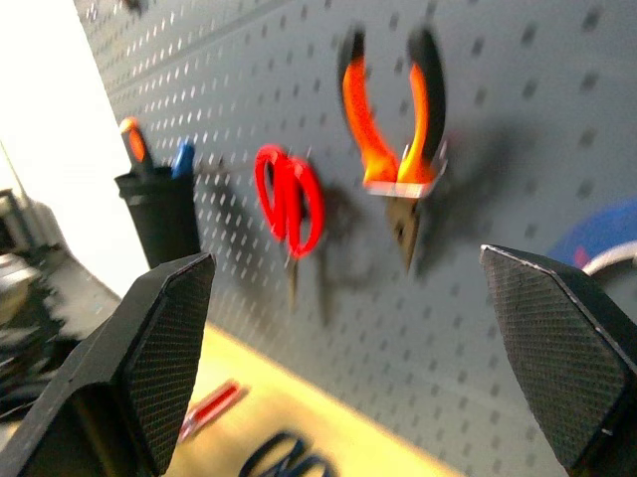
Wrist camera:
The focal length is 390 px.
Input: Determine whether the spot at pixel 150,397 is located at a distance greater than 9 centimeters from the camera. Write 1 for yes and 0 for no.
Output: 0
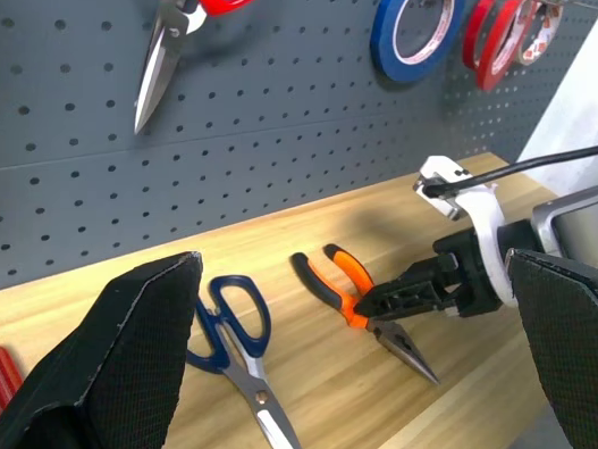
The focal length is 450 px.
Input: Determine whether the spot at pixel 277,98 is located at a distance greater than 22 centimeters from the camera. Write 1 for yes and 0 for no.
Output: 1
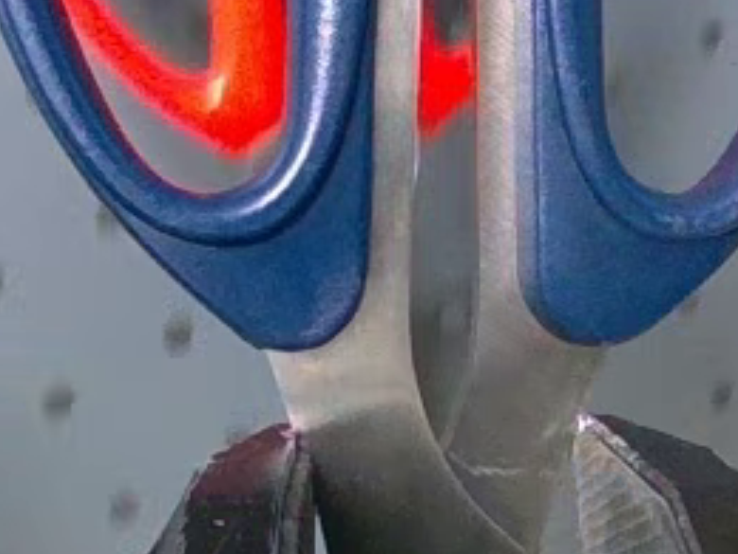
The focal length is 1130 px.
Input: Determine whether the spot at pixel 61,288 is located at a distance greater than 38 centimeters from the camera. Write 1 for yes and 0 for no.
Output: 0
